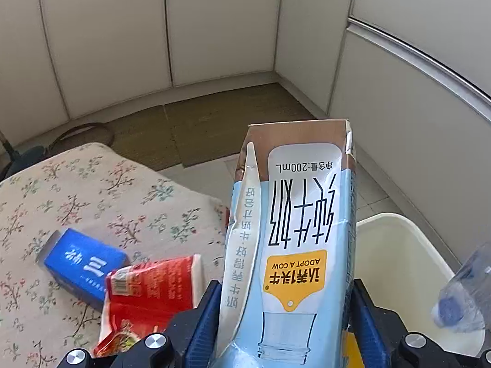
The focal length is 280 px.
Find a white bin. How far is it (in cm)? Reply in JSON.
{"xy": [402, 273], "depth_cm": 38.6}
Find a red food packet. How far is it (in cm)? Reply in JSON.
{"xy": [148, 293], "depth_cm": 21.4}
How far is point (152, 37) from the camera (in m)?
0.695
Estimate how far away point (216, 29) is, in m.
0.780
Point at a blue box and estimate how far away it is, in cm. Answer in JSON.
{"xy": [80, 262], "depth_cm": 23.2}
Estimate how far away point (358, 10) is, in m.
0.531
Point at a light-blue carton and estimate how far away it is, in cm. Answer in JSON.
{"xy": [291, 237], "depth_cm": 10.6}
